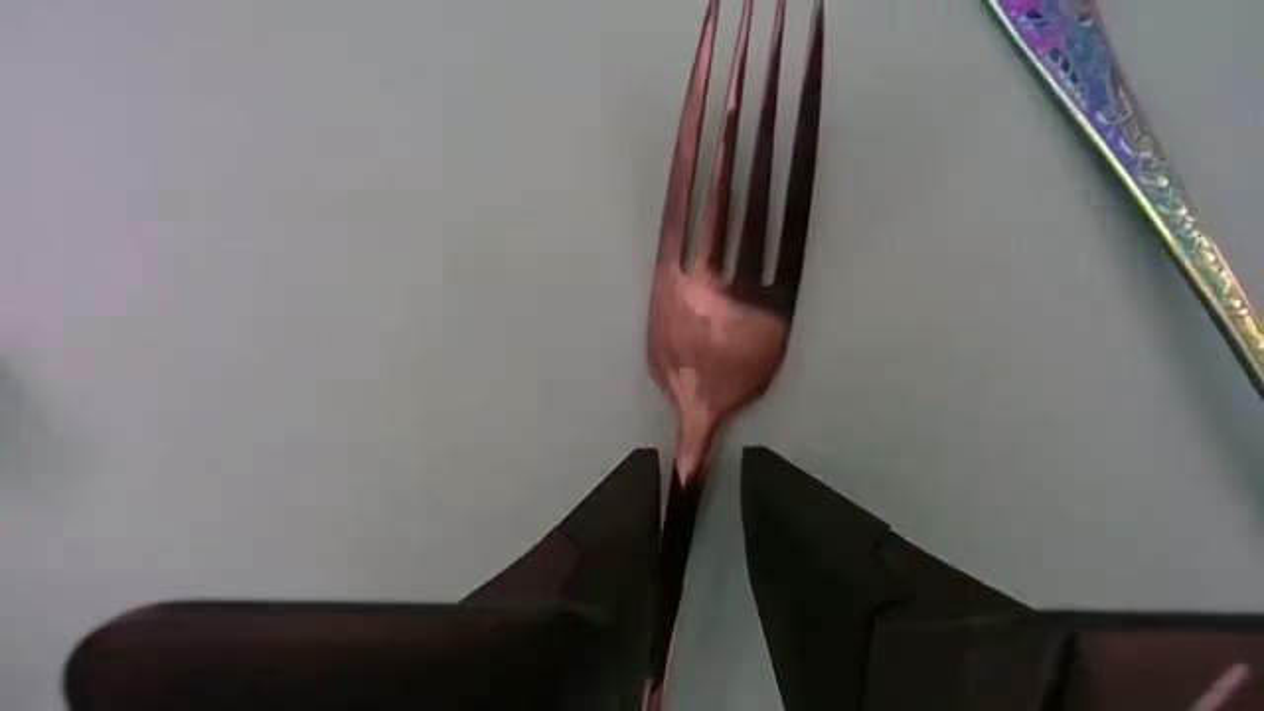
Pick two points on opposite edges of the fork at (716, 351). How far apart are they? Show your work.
Real size ≈ 2.3 cm
Opposite edges: (649, 341), (781, 362)
Size in the image = √((781 - 649)² + (362 - 341)²) = 134 px
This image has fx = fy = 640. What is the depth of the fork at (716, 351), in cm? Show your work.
Depth = focal length · real size / size in the image = 640 · 2.3 / 134 = 11.0 cm
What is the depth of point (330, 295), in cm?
12.5
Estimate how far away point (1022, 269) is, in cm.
10.5
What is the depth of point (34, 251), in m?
0.138
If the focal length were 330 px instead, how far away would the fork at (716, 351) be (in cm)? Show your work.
Depth = focal length · real size / size in the image = 330 · 2.3 / 134 = 5.7 cm
